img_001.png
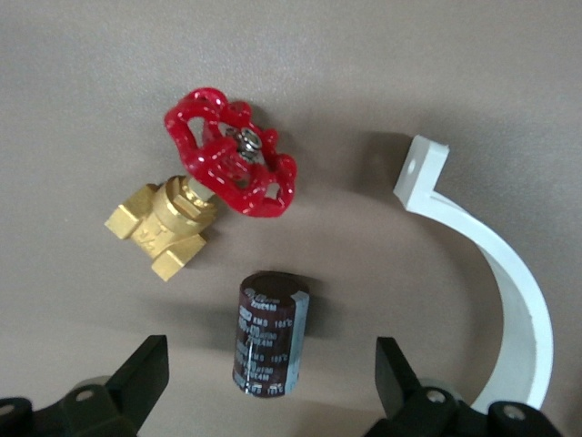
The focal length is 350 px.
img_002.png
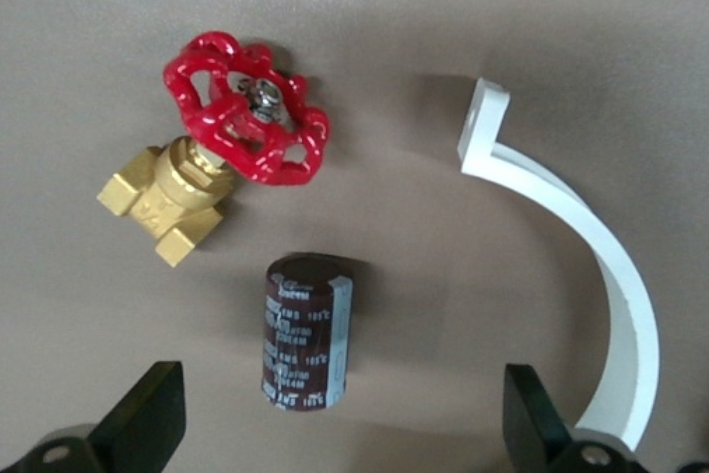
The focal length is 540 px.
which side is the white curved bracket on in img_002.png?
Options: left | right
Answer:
right
